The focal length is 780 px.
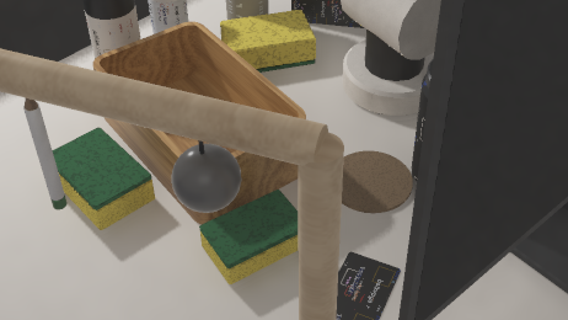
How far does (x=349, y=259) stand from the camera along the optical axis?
763 millimetres

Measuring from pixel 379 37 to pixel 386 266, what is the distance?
0.879 feet

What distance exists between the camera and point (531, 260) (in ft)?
2.446

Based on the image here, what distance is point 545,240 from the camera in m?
0.762

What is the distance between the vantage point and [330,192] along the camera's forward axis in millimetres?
414

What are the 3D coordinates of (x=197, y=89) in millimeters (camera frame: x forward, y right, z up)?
(952, -105, 86)

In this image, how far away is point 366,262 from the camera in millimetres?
759

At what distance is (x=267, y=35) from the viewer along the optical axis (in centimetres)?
96.9

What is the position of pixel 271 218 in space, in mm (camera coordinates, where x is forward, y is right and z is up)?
(763, -12, -56)

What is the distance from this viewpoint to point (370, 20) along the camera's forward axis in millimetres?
854

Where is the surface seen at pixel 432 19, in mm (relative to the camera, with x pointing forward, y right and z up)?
(841, 163, 155)

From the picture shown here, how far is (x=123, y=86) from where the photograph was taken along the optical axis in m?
0.426

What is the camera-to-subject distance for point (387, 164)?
85.1 centimetres
